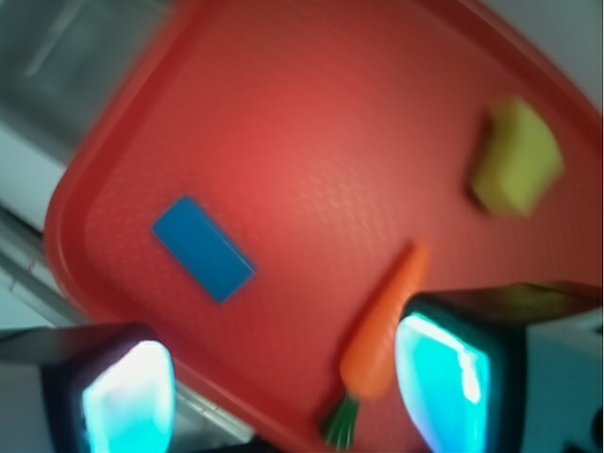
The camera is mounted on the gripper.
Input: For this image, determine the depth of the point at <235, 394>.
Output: 16.9 centimeters
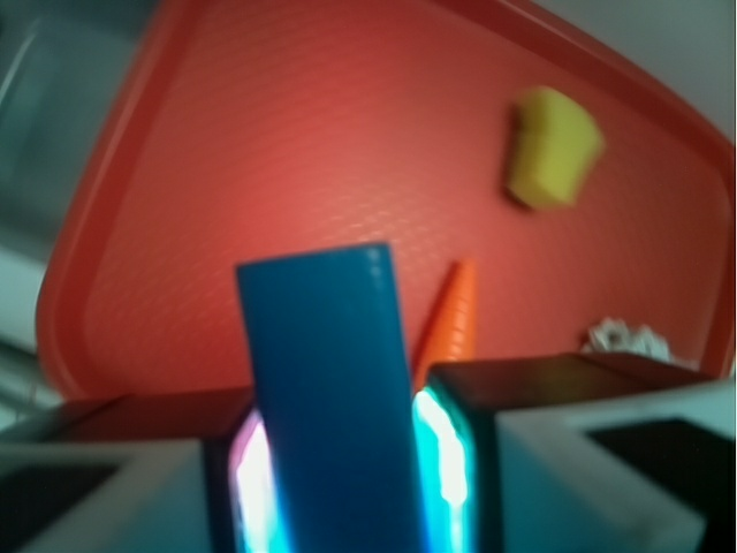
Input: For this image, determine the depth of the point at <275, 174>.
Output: 19.2 centimeters
